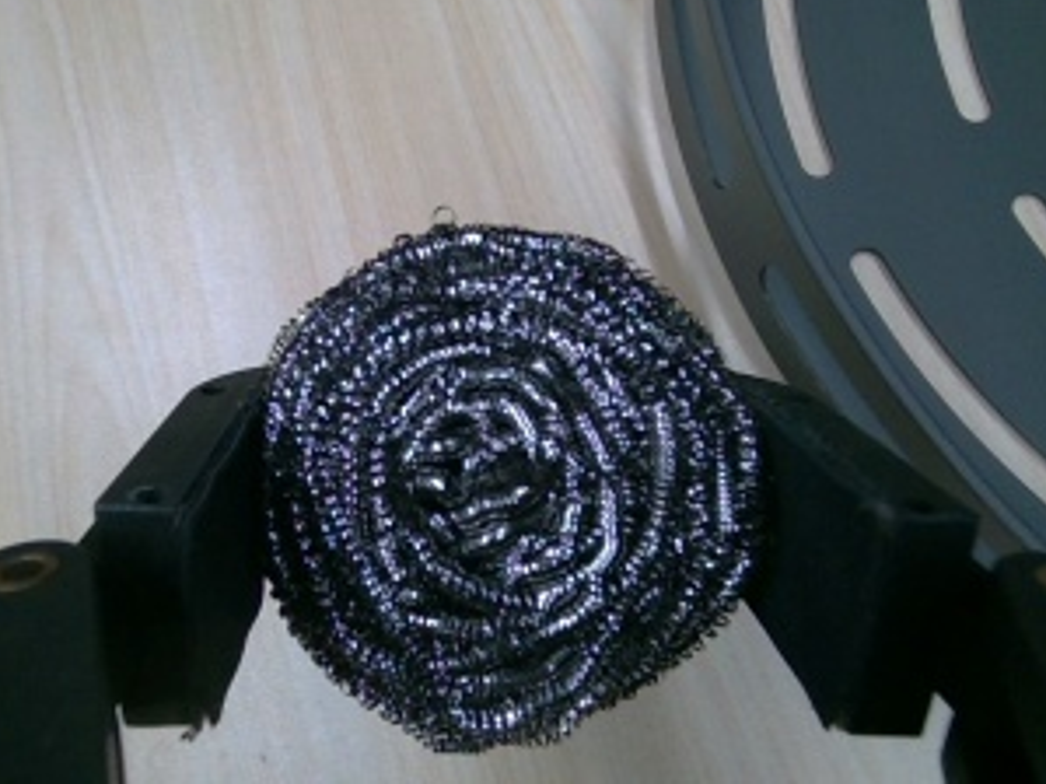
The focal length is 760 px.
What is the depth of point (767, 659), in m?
0.169
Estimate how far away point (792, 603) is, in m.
0.076
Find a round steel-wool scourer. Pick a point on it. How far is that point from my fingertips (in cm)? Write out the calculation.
Where the fingertips would meet: at (478, 408), depth ≈ 11.2 cm
Round steel-wool scourer: at (516, 456), depth ≈ 6.9 cm
Forward = object depth - fingertip depth = 6.9 - 11.2 = -4.3 cm
Right of the fingertips ≈ 0.0 cm
Down from the fingertips ≈ 0.2 cm
Total distance = √(forward² + right² + down²) = √((-4.3)² + 0.0² + 0.2²) = 4.3 cm
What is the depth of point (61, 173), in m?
0.211
